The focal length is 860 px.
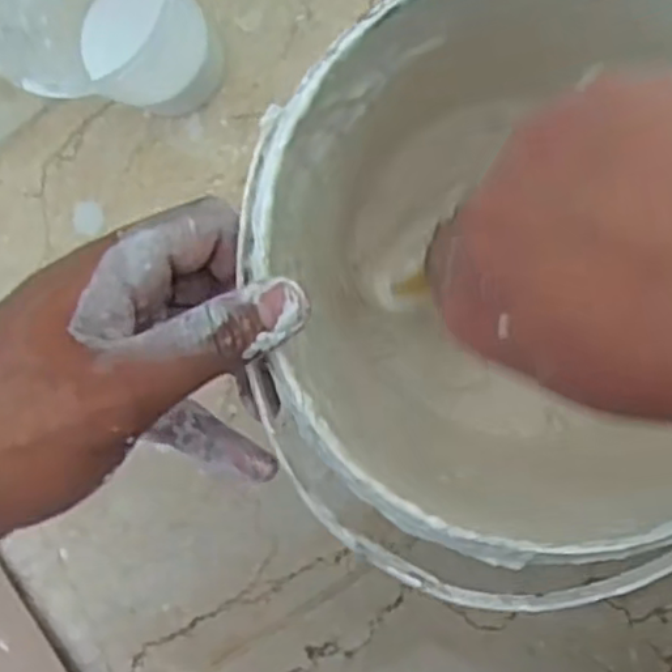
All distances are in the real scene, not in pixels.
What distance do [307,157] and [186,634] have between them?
0.293 meters

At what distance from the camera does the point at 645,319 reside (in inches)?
7.24

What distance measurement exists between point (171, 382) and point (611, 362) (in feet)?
0.383

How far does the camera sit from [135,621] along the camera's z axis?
476 millimetres

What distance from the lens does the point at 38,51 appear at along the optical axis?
1.237ft

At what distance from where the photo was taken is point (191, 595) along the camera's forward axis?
18.50 inches

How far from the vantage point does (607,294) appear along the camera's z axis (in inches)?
7.42

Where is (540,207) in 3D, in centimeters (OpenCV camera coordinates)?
(4.8, -3.1, 20.2)

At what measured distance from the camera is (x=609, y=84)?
0.205 metres

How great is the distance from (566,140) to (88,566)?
0.377 meters

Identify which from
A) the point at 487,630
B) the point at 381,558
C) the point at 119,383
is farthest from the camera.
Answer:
the point at 487,630

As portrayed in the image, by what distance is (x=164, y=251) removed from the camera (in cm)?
26.4

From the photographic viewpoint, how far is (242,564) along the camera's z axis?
464 mm

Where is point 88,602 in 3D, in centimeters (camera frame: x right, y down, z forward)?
(-13.6, 14.6, 47.9)

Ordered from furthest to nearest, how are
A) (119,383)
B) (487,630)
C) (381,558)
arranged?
(487,630), (381,558), (119,383)

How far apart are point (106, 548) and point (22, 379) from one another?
0.268 m

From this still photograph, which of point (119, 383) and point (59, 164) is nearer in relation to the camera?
point (119, 383)

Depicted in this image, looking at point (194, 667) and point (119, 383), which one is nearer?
point (119, 383)

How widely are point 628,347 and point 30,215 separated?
368mm

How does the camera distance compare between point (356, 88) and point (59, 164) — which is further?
point (59, 164)

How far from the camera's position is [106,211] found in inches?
18.13

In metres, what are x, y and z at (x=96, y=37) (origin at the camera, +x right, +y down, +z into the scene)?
(-0.116, -0.144, 0.410)

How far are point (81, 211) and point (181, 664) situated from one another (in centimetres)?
25.2
